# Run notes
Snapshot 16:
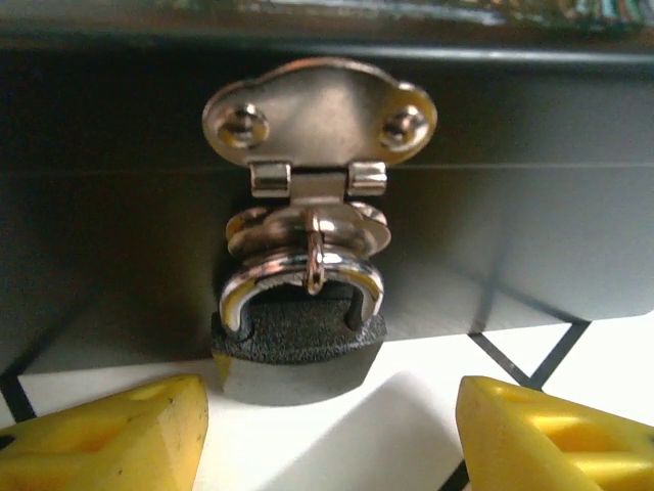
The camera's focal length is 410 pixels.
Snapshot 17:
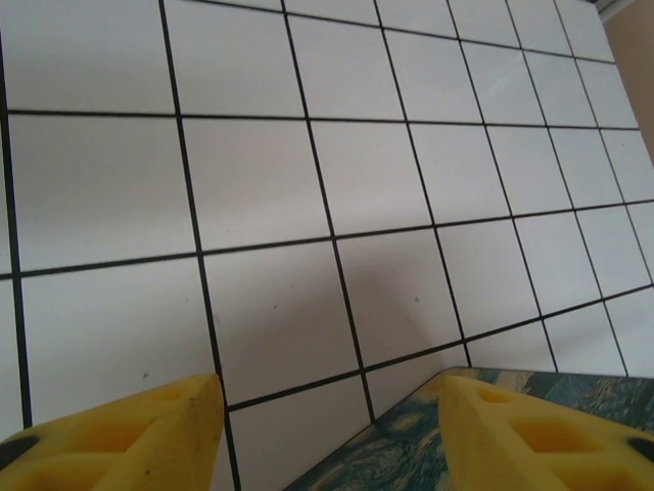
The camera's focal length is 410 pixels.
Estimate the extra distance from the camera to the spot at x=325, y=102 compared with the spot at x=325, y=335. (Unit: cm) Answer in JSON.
{"estimate_cm": 4.9}

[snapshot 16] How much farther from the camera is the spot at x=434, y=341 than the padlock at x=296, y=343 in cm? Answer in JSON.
{"estimate_cm": 3.4}

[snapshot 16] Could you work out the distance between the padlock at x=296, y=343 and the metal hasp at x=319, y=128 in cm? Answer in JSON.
{"estimate_cm": 4.4}

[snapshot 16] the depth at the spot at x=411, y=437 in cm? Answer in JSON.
{"estimate_cm": 9.8}

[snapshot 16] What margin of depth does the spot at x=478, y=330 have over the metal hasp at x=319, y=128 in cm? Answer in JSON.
{"estimate_cm": 6.4}

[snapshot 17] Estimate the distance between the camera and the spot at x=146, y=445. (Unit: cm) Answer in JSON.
{"estimate_cm": 6.2}

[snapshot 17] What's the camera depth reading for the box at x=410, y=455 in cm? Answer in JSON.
{"estimate_cm": 21.7}

